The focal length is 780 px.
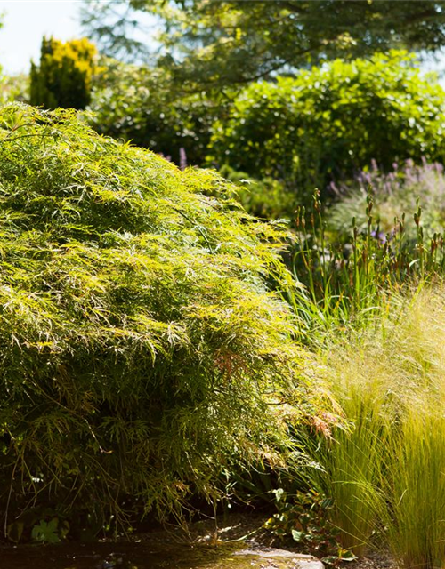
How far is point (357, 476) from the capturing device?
317 centimetres

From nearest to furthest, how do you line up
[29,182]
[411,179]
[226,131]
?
[29,182], [411,179], [226,131]

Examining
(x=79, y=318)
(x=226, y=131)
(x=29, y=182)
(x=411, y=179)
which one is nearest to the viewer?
(x=79, y=318)

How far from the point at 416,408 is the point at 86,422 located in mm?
1297

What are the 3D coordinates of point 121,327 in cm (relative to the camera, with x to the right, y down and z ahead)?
(-33, 14, 254)

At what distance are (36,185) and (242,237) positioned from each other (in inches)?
33.0

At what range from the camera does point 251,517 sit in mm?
3588

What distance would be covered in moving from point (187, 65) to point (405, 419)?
9326 mm

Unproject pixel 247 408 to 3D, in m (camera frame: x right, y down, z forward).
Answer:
(0.09, 0.45, 2.83)

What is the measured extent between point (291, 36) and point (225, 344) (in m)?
9.91

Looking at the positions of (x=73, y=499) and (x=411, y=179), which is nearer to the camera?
(x=73, y=499)

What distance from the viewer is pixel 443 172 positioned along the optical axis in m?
10.3

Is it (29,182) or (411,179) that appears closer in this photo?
(29,182)

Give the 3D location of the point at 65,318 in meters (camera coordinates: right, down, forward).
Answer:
(-0.50, 0.11, 2.47)

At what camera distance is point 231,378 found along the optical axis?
2820 millimetres

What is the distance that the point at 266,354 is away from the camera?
2740 mm

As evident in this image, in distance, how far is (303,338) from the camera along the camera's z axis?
3.66 m

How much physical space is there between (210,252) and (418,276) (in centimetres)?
215

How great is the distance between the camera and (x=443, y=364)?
319cm

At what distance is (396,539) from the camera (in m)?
3.06

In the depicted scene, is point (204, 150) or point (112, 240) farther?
point (204, 150)

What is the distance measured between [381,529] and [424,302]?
1.08 metres

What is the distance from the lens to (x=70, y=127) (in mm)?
3125
